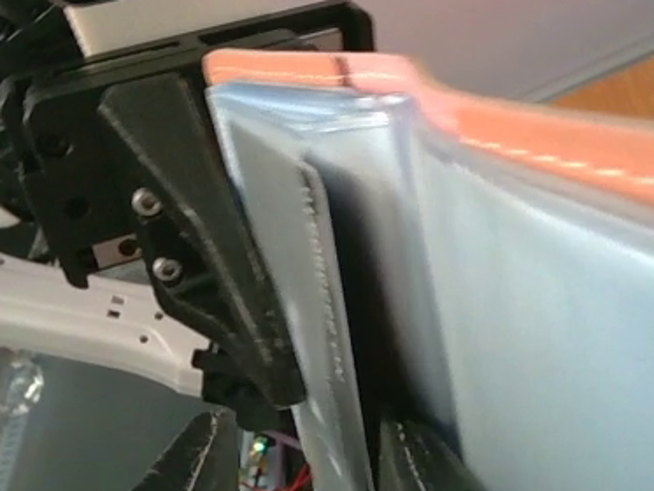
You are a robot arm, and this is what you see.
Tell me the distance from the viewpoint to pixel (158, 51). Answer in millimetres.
172 millimetres from the camera.

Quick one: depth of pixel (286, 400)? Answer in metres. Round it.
Maybe 0.13 metres.

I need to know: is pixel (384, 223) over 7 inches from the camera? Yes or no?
no

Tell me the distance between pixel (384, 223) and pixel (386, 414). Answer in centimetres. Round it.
roughly 3 centimetres

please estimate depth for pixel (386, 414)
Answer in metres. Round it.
Roughly 0.10 metres.

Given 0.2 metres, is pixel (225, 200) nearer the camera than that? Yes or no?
yes

